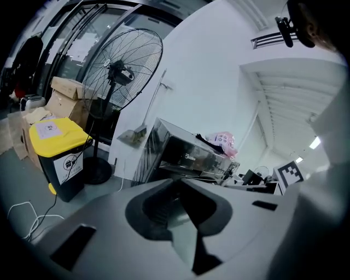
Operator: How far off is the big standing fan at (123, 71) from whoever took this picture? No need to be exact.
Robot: 0.44 meters
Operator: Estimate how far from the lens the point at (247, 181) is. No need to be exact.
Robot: 1.80 meters
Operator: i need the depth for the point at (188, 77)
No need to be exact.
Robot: 0.85 meters
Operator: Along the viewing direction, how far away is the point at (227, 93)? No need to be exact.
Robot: 1.10 meters
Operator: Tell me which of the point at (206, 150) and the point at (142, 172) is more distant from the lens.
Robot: the point at (142, 172)
